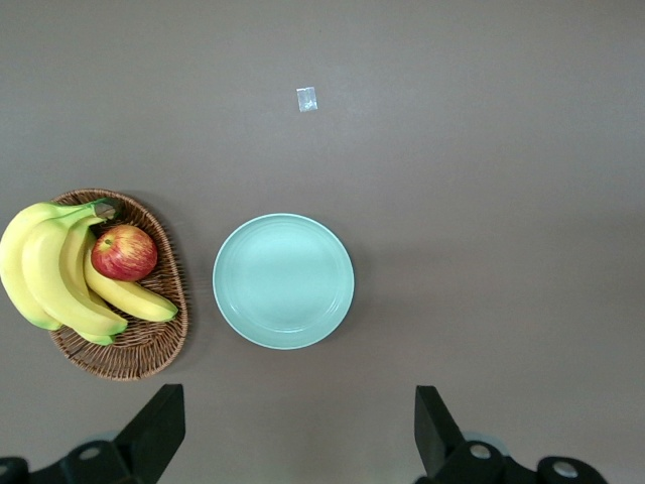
* **farther target (the wicker basket seen at (142, 354), the red-yellow apple seen at (125, 251)):** wicker basket
* **sensor-to-small tag seen at (307, 99) distance (cm):** 52.2
* **the mint-green plate seen at (283, 281) breadth (cm):** 20.0
* **the mint-green plate seen at (283, 281) z-depth (cm):** 56.6
